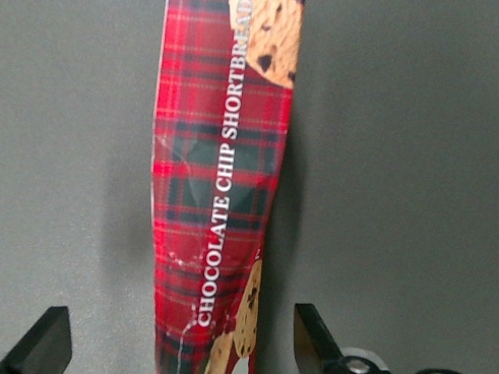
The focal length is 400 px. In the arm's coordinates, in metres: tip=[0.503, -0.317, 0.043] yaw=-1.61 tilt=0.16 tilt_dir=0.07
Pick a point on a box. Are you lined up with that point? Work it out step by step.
Box: at (222, 186)
Where the gripper would land: (178, 307)
Error right in the image ≈ 0.017 m
Error up in the image ≈ 0.052 m
Image right, in the arm's axes = (cos(yaw), sin(yaw)) = (cos(-1.61), sin(-1.61)) = (-0.039, -0.999)
Image up, in the arm's axes = (-sin(yaw), cos(yaw)) = (0.999, -0.039)
Move = error right × image right + error up × image up = 0.017 × (-0.039, -0.999) + 0.052 × (0.999, -0.039) = (0.051, -0.019) m
Target = tip + move = (0.503, -0.317) + (0.051, -0.019) = (0.554, -0.336) m
Length of the move = √(0.051² + (-0.019)²) = 0.054 m
Lined up (within 0.02 m)? 0.054 ≥ 0.02, so no
